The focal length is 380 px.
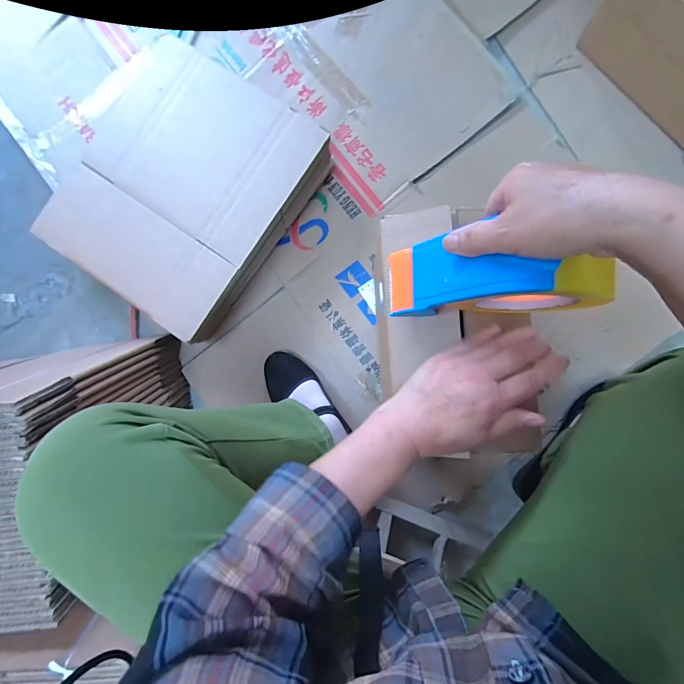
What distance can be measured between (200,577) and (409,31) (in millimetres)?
827

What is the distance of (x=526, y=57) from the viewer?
665 mm

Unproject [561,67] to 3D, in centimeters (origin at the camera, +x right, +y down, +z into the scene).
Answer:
(38.0, -47.5, 66.3)

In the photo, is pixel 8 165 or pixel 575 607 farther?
pixel 8 165

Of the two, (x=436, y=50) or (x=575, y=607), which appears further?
(x=436, y=50)

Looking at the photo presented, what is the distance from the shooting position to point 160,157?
60.8 cm

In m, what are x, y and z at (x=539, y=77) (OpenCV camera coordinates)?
(0.345, -0.461, 0.668)

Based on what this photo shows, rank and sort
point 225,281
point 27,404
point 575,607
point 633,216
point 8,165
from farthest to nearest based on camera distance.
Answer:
point 8,165 > point 225,281 > point 27,404 > point 575,607 > point 633,216

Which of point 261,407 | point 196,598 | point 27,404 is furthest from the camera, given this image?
point 261,407

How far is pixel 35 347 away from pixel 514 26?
1054mm

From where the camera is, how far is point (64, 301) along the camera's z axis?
739 millimetres

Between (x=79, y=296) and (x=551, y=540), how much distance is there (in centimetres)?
82.8

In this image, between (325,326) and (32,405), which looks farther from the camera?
(325,326)

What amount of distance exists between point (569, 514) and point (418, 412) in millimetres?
147

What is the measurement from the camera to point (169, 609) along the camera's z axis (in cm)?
22.3

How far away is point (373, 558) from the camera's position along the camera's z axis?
0.40 metres

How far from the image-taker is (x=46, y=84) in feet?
2.49

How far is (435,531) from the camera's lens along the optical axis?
62.5 cm

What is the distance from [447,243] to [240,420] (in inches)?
11.60

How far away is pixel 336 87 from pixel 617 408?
2.209 feet

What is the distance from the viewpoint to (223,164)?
1.976 ft

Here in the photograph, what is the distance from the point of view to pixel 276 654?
22.5 cm

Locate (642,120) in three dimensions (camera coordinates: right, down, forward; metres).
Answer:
(0.507, -0.373, 0.645)
